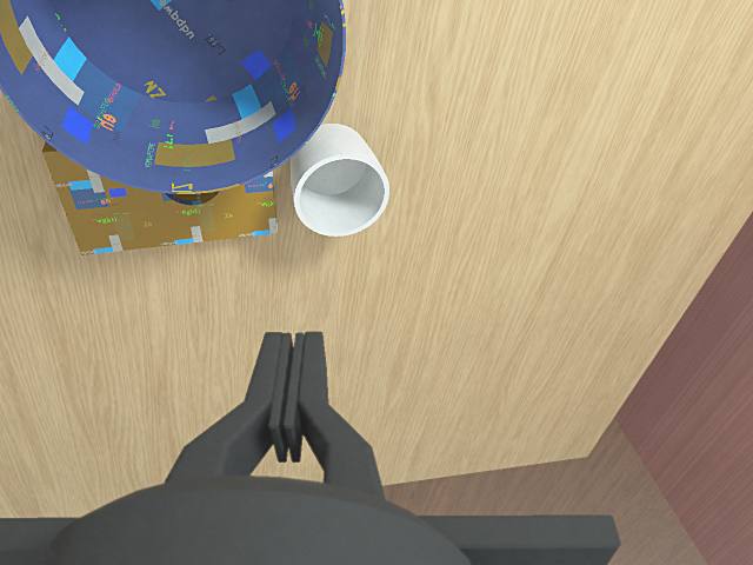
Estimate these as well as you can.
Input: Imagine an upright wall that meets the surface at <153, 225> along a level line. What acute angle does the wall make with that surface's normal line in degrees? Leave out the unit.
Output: 0
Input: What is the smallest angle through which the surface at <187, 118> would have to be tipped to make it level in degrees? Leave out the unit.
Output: 74
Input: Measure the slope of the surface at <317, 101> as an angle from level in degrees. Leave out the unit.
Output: 89
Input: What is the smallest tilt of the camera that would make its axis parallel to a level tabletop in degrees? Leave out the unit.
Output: 46
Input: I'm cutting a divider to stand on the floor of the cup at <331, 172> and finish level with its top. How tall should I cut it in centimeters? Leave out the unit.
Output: 4.2
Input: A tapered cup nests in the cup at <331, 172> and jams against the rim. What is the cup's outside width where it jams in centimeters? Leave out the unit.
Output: 5.7
